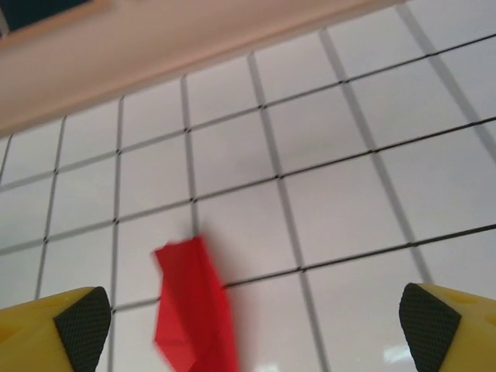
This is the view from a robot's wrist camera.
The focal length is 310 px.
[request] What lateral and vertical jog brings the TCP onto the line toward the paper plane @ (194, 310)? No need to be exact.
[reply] Shift 5 centimetres to the left and 15 centimetres down.
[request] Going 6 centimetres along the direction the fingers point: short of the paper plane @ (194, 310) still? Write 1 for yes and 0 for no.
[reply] 1
